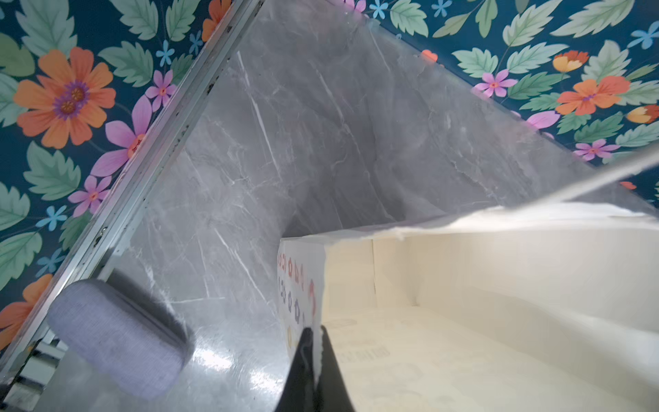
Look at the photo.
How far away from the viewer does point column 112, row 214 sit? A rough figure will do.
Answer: 34 cm
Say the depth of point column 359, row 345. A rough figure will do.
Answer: 21 cm
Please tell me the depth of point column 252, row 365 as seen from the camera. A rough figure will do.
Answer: 31 cm
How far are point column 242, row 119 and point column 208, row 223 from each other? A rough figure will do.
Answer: 15 cm
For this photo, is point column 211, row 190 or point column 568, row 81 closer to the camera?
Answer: point column 211, row 190
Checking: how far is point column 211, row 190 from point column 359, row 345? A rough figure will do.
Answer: 26 cm
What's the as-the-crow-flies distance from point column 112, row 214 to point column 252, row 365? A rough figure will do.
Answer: 28 cm
